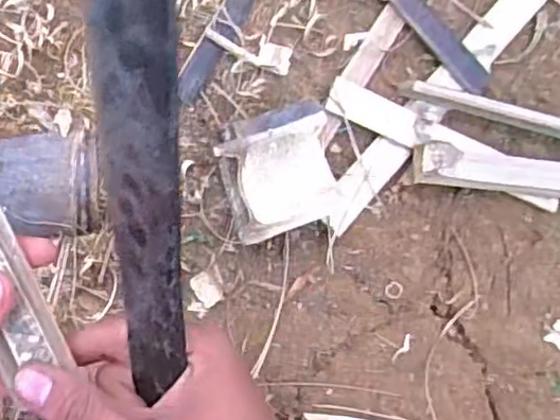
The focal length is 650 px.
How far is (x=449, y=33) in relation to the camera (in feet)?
1.991

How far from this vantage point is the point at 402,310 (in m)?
0.580

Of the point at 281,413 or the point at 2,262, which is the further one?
the point at 281,413

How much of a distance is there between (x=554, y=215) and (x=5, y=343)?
0.500 metres

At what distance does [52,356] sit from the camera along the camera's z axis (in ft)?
0.863

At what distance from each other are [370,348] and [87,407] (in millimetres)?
346

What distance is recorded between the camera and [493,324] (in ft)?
1.963

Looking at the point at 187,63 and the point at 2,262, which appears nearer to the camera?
the point at 2,262

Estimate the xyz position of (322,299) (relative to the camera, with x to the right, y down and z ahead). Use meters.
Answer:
(0.031, 0.074, 0.561)

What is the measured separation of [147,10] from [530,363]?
19.52 inches

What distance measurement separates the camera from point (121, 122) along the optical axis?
9.36 inches

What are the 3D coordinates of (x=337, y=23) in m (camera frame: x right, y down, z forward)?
(0.046, -0.164, 0.591)

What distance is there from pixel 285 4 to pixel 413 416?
359mm

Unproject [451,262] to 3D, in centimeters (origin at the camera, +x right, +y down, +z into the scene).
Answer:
(13.9, 4.4, 59.2)

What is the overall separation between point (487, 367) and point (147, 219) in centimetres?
42.9

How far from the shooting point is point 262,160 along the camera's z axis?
54.7 cm

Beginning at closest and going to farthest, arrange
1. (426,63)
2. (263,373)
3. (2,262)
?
(2,262)
(263,373)
(426,63)

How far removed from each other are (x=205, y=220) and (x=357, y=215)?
128mm

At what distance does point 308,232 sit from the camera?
0.567 meters

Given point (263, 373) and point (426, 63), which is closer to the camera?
point (263, 373)

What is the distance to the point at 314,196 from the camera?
21.72 inches

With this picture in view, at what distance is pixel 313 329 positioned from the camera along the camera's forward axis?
0.553 m

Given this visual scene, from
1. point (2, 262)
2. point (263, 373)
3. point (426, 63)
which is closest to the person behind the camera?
point (2, 262)
